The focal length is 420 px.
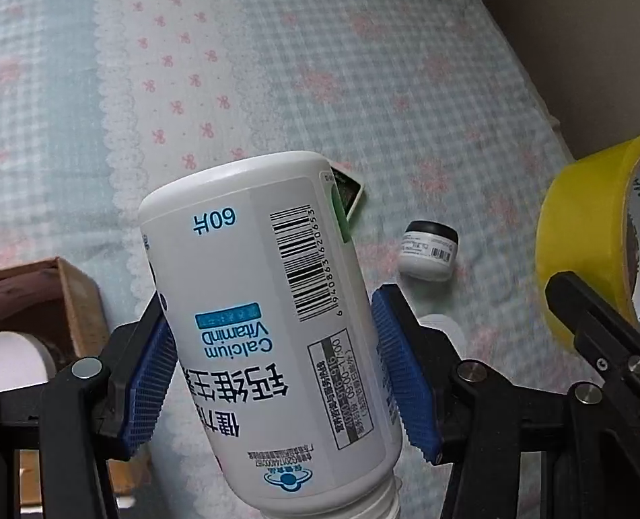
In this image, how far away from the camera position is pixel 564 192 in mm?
143

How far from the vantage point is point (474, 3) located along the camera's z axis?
1.732 feet

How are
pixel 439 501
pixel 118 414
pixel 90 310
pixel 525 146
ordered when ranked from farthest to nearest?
1. pixel 525 146
2. pixel 439 501
3. pixel 90 310
4. pixel 118 414

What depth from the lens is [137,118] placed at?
36.7 centimetres

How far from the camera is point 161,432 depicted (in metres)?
0.325

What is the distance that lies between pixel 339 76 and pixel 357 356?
416 mm

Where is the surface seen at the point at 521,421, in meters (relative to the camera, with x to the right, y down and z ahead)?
(0.041, 0.034, 0.073)

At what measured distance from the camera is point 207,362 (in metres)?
0.080

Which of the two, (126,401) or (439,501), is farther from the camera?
(439,501)

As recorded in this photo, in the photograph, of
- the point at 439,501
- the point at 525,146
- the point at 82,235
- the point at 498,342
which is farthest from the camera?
the point at 525,146

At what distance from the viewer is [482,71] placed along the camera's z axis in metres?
0.499

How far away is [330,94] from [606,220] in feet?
1.188

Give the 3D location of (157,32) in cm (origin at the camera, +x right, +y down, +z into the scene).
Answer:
(-18.1, -25.0, 38.6)

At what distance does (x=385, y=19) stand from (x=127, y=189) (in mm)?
384

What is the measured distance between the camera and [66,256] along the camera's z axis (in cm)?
32.9

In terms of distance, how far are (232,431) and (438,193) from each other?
0.401 meters

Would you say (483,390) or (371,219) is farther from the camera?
(371,219)

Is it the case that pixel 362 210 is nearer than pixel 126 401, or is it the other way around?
pixel 126 401

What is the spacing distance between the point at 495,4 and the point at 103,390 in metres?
0.939

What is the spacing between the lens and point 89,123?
0.352 metres

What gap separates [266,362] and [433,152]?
42.0 centimetres

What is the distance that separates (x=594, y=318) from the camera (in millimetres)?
121

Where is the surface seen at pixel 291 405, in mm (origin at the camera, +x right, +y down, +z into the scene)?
(-5, 29, 79)
